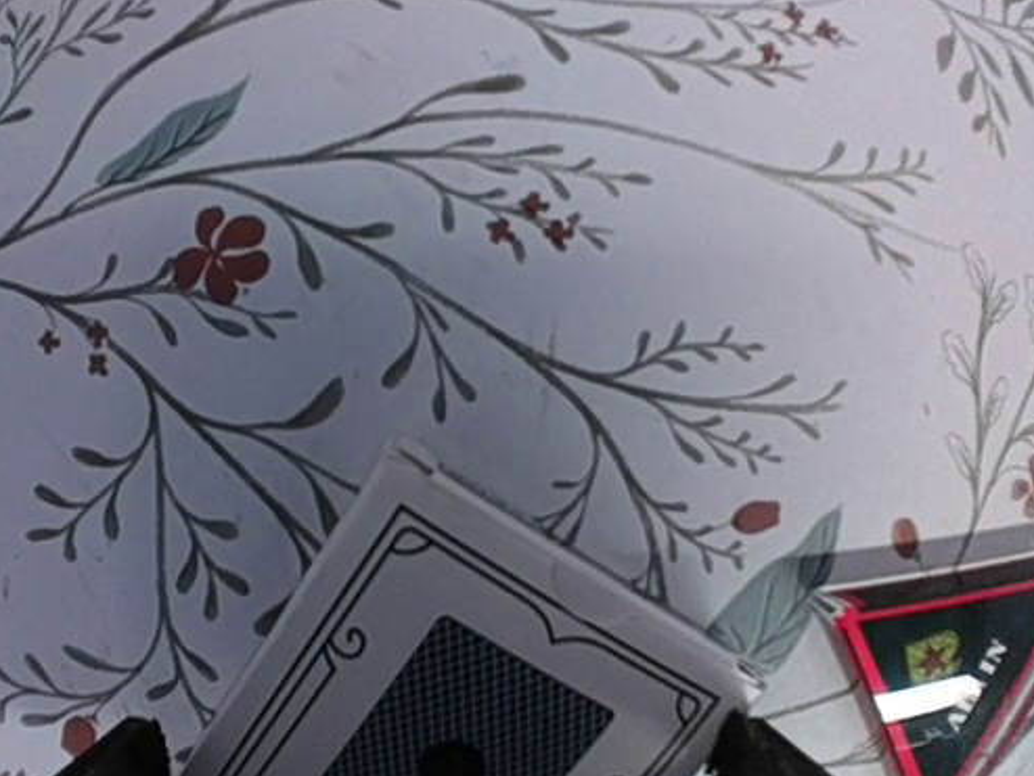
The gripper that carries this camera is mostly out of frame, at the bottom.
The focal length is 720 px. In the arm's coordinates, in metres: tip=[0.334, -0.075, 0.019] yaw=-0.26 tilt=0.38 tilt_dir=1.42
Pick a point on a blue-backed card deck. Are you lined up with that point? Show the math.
Blue-backed card deck: at (467, 716)
Spot straight below the gripper: (443, 741)
Gap right in the picture ≈ 0.003 m
Gap up in the picture ≈ 0.005 m
Picture right, in the arm's axes = (cos(yaw), sin(yaw)) = (cos(-0.26), sin(-0.26)) = (0.966, -0.257)
Picture up, in the arm's axes = (-sin(yaw), cos(yaw)) = (0.257, 0.966)
Move = gap right * picture right + gap up * picture up = 0.003 * (0.966, -0.257) + 0.005 * (0.257, 0.966) = (0.004, 0.004) m
Target = tip + move = (0.334, -0.075) + (0.004, 0.004) = (0.338, -0.071) m
Distance to move = sqrt(0.004^2 + 0.004^2) = 0.006 m
Lined up (within 0.02 m)? 0.006 < 0.02, so yes
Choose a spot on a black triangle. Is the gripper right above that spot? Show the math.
Black triangle: at (1001, 632)
Spot straight below the gripper: (443, 741)
Gap right in the picture ≈ 0.104 m
Gap up in the picture ≈ 0.008 m
Picture right, in the arm's axes = (cos(yaw), sin(yaw)) = (cos(-0.26), sin(-0.26)) = (0.966, -0.257)
Picture up, in the arm's axes = (-sin(yaw), cos(yaw)) = (0.257, 0.966)
Move = gap right * picture right + gap up * picture up = 0.104 * (0.966, -0.257) + 0.008 * (0.257, 0.966) = (0.103, -0.019) m
Target = tip + move = (0.334, -0.075) + (0.103, -0.019) = (0.437, -0.094) m
Distance to move = sqrt(0.103^2 + (-0.019)^2) = 0.105 m
Lined up (within 0.02 m)? 0.105 >= 0.02, so no
